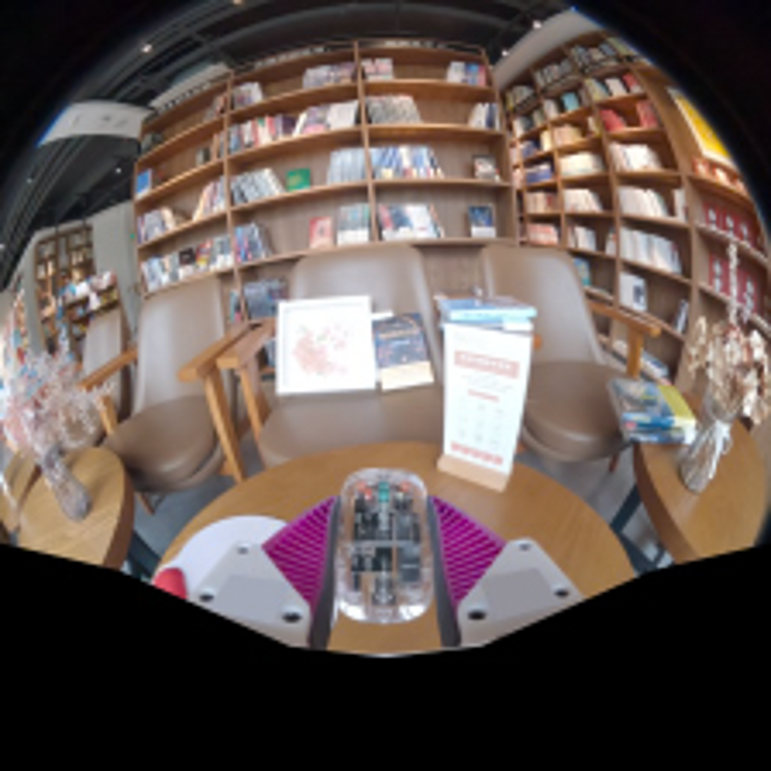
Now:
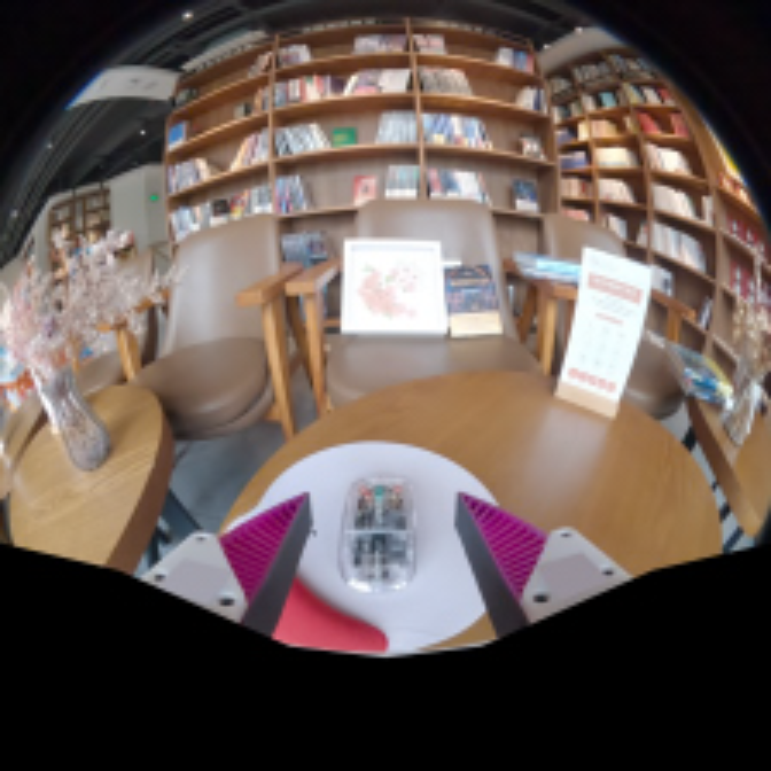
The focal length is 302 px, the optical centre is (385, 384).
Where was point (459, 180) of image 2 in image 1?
[411, 215]
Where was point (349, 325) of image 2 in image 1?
[285, 386]
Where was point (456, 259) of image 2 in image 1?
[387, 310]
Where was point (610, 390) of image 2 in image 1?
[498, 463]
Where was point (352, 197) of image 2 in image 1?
[309, 241]
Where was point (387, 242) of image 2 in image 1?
[319, 301]
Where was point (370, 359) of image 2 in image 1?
[299, 421]
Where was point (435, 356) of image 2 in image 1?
[359, 414]
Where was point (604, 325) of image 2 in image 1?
[478, 401]
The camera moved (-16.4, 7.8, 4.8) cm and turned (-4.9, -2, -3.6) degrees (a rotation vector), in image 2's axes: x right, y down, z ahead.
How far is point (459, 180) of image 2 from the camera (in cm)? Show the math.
In image 1: (411, 215)
Lens distortion: too large to triangulate
Estimated depth ≈ 143.7 cm
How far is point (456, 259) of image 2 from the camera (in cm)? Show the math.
In image 1: (387, 310)
Lens distortion: too large to triangulate
Estimated depth ≈ 87.0 cm
